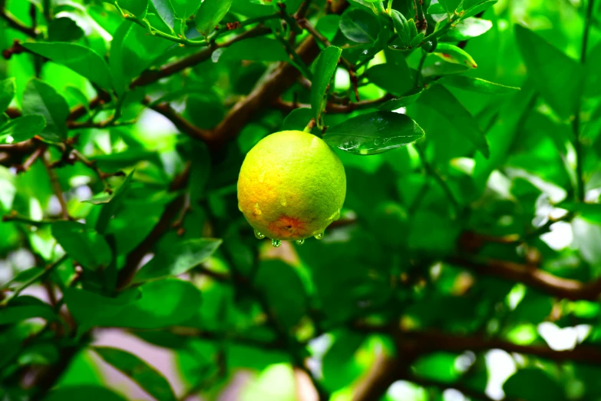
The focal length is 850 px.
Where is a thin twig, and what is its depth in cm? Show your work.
Location: (335, 105)
Opposite edges: (276, 107), (391, 97)
Size in the image = sqrt((391 - 276)^2 + (107 - 97)^2) = 115 px
Real size: about 6.4 cm
Depth = focal length * real size / size in the image = 850 * 6.4 / 115 = 47.3 cm
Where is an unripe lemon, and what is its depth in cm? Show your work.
Location: (291, 186)
Opposite edges: (261, 236), (318, 138)
Size in the image = sqrt((318 - 261)^2 + (236 - 138)^2) = 113 px
Real size: about 5.5 cm
Depth = focal length * real size / size in the image = 850 * 5.5 / 113 = 41.4 cm
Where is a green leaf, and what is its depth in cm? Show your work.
Location: (137, 309)
Opposite edges: (70, 312), (199, 301)
Size in the image = sqrt((199 - 70)^2 + (312 - 301)^2) = 129 px
Real size: about 7.9 cm
Depth = focal length * real size / size in the image = 850 * 7.9 / 129 = 52.1 cm
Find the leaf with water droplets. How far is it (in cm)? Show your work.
Location: (374, 133)
Opposite edges: (323, 138), (422, 129)
Size in the image = sqrt((422 - 323)^2 + (138 - 129)^2) = 99 px
Real size: about 4.8 cm
Depth = focal length * real size / size in the image = 850 * 4.8 / 99 = 41.2 cm
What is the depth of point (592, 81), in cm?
59.2
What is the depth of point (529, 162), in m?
0.661
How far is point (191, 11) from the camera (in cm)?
43.0
